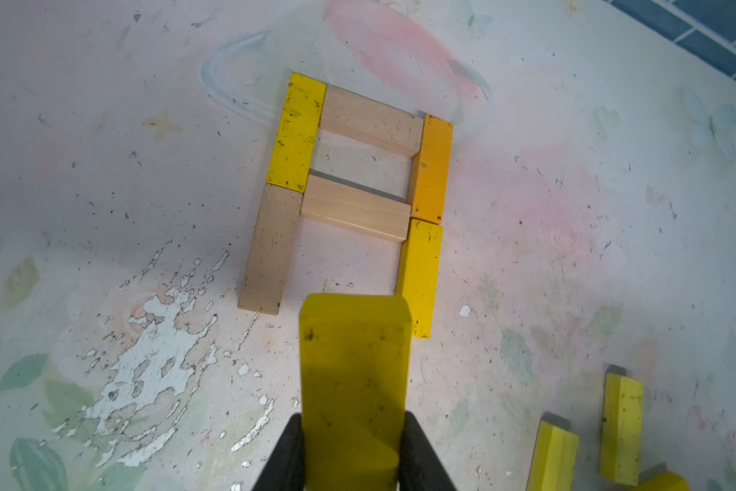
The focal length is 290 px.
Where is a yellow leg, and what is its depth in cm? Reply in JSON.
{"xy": [420, 277], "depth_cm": 23.7}
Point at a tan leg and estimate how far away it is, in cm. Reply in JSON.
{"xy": [268, 251], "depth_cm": 21.0}
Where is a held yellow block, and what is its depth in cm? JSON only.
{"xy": [351, 360], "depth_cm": 7.4}
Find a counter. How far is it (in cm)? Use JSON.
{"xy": [85, 179], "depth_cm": 19.8}
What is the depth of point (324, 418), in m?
0.077
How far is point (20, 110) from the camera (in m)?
0.194
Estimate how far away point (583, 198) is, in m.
0.309
